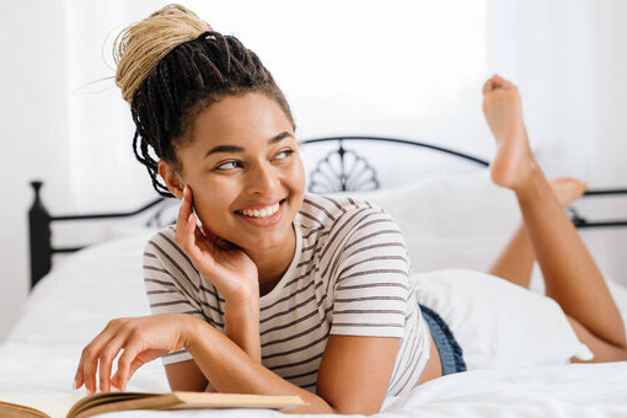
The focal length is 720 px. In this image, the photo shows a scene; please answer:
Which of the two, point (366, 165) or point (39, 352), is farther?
point (366, 165)

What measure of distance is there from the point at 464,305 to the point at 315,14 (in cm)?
148

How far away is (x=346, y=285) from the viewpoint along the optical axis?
998 millimetres

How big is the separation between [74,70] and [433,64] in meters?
1.32

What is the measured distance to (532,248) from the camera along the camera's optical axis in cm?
171

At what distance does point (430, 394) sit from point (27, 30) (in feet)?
7.47

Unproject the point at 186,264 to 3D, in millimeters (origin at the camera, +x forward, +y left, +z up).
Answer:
(1156, 206, -91)

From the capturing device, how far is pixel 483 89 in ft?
6.07

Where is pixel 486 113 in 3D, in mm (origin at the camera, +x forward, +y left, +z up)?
(1812, -433, 239)

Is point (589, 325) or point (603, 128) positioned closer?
point (589, 325)

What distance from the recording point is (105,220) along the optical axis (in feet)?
8.75

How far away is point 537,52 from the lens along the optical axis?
2.57 m

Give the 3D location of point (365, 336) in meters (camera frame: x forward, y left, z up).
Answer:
(0.97, -0.07, -0.17)

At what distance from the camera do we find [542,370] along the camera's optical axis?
1.10 metres

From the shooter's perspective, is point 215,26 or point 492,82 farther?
point 215,26

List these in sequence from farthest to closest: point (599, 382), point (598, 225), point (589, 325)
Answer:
point (598, 225), point (589, 325), point (599, 382)

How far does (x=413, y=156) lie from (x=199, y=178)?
1.69 metres

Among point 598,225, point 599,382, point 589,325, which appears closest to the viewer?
point 599,382

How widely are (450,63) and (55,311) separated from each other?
1.58 metres

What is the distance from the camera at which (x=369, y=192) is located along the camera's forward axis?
2380 mm

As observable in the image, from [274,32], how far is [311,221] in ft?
5.32

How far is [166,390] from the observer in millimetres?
1330

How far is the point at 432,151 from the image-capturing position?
260cm
